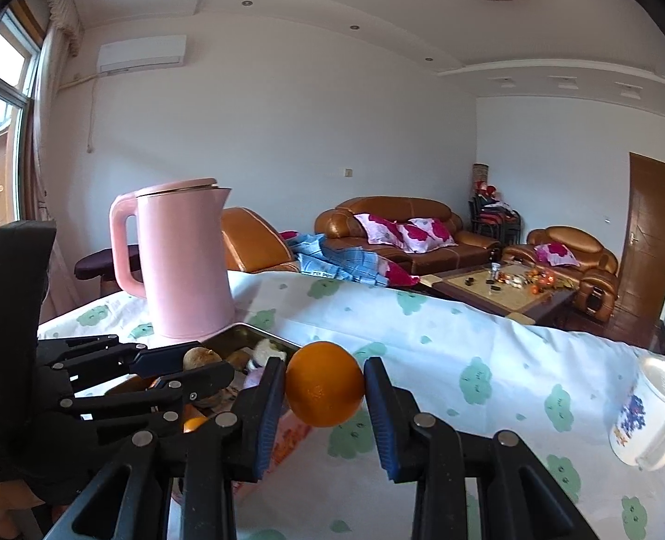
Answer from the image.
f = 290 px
Distance, the point at (157, 128) to the cloth-covered counter @ (458, 389)? Report lengths in meters.
2.64
Compared with the cloth-covered counter @ (458, 389), is the orange @ (323, 382) closer to the camera?
Yes
Could you estimate how far the point at (267, 151) is from the camera? Report lengths in meters.
2.44
Where along the depth axis is the point at (332, 107), counting from the camera? Report lengths in meters.
2.65
